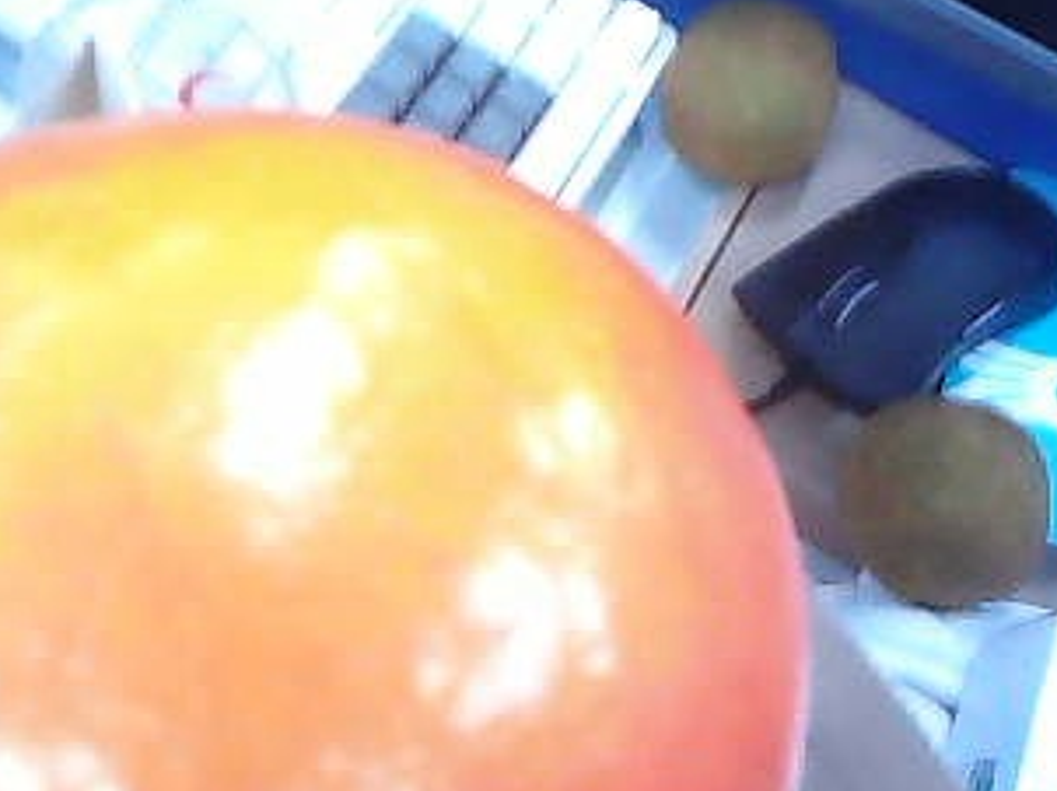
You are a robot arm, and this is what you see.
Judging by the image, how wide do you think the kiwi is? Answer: 2.3 inches
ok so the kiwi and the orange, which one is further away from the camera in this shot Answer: the kiwi
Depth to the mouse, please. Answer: 19.7 inches
